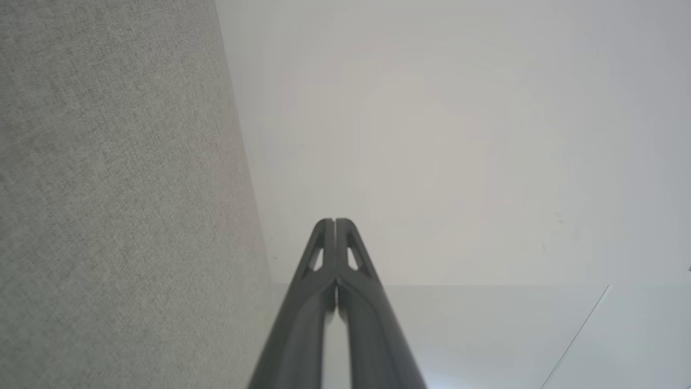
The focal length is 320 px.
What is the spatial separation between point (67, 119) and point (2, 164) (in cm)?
3.7

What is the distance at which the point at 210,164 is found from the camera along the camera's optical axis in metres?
0.292

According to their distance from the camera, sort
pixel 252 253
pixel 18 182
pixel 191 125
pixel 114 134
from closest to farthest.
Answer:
pixel 18 182
pixel 114 134
pixel 191 125
pixel 252 253

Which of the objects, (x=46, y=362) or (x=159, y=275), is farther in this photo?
(x=159, y=275)

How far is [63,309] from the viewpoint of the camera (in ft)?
0.491

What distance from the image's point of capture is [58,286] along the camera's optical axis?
0.147m

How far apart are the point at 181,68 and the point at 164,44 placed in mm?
25

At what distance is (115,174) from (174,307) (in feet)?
0.360

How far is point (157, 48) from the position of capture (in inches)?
8.47

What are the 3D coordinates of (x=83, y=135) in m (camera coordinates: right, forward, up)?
(-0.133, 0.157, 0.030)

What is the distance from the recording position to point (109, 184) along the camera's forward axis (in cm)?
17.5

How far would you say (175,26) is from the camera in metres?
0.239

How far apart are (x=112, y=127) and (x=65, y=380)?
0.130m

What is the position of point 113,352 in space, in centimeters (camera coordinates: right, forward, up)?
(-13.1, 18.1, -9.0)

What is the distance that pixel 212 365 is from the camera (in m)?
0.290

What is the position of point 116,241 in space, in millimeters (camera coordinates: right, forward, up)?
(-131, 181, -27)

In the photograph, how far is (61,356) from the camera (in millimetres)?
150

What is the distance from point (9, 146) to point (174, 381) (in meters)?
0.194

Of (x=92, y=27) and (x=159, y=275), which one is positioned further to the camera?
(x=159, y=275)

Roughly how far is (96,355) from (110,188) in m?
0.089

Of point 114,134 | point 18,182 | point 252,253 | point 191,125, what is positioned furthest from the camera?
point 252,253

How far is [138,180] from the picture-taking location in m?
0.197

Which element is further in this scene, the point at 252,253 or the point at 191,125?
the point at 252,253
